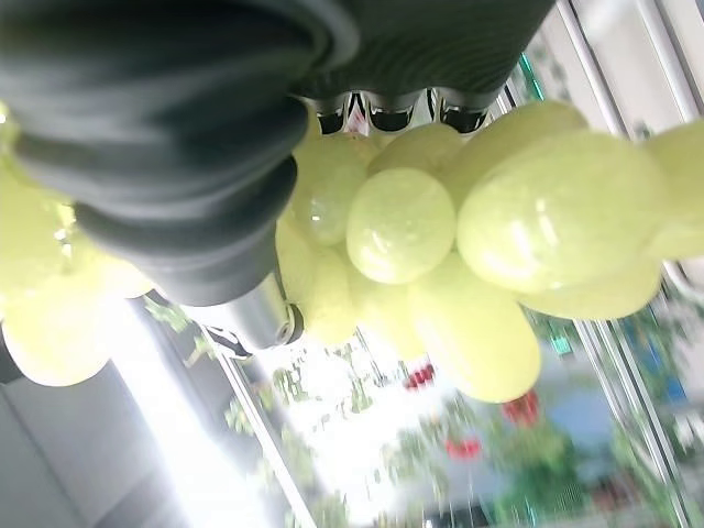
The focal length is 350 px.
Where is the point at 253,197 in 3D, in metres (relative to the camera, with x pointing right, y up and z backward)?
(-0.014, 0.015, -0.061)

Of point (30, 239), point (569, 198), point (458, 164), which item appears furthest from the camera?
point (30, 239)

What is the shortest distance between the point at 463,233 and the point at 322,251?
5.0 cm

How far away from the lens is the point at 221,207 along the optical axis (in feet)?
0.19

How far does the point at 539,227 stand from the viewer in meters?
0.06

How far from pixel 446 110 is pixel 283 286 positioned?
0.266 feet

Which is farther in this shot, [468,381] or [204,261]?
[468,381]

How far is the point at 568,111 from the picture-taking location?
0.268 ft

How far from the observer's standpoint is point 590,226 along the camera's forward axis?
0.06m

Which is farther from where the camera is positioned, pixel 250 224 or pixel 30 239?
pixel 30 239

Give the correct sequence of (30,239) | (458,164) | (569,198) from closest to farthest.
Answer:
(569,198), (458,164), (30,239)

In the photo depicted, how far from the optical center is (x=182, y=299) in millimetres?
76

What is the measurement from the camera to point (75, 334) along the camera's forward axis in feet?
0.48

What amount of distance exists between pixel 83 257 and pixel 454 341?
0.470 ft

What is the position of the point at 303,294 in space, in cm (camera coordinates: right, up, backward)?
(-1.1, -0.4, -11.3)

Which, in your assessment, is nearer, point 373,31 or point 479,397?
point 373,31

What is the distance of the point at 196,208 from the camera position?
5.6 cm

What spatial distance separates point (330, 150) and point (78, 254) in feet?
0.36

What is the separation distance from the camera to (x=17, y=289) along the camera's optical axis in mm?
133

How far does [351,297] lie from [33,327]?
0.416 ft

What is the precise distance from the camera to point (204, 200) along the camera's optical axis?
2.13 inches

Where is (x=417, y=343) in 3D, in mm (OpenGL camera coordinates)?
(25, -19, -106)
